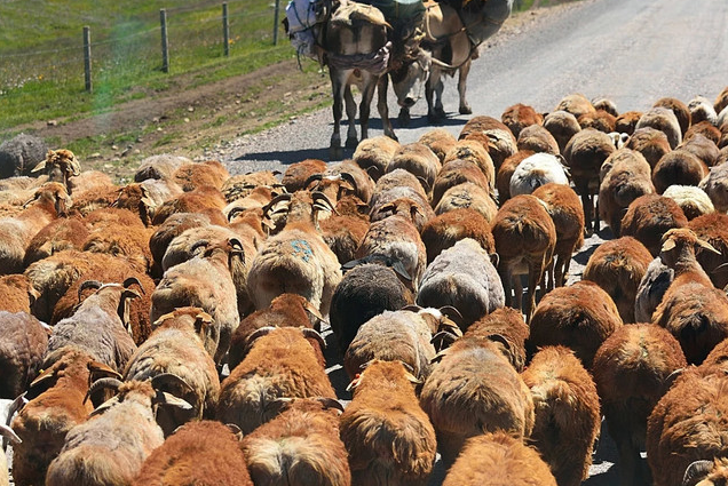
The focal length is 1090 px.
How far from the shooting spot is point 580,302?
923 cm

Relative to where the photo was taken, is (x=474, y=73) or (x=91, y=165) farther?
(x=474, y=73)

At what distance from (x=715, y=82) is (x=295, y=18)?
36.0 feet

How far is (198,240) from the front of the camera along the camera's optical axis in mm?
10710

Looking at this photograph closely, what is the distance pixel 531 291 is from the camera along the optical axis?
39.0 ft

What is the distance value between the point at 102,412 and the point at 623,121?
1253cm

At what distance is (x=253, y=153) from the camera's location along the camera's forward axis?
793 inches

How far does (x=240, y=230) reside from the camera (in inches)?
458

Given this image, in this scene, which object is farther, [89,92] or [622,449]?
[89,92]

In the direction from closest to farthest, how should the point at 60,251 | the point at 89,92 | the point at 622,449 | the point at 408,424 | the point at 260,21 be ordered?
the point at 408,424 < the point at 622,449 < the point at 60,251 < the point at 89,92 < the point at 260,21

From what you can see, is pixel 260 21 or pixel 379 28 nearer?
pixel 379 28

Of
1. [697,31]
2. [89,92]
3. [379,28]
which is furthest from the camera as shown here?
[697,31]

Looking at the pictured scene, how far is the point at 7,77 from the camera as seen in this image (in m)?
29.7

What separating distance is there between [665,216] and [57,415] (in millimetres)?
7323

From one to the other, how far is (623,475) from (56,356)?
439cm

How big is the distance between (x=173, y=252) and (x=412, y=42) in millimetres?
11322

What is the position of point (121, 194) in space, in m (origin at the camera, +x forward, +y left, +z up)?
(13.17, 2.93, 0.58)

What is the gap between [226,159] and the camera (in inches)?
774

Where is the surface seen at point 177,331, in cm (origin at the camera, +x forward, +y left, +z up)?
(851, 146, -69)

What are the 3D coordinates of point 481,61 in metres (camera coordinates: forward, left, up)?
(31.49, -3.38, 5.25)

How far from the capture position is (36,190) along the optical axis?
1366 cm

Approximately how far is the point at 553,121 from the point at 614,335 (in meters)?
9.41

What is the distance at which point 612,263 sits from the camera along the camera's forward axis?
10788 mm
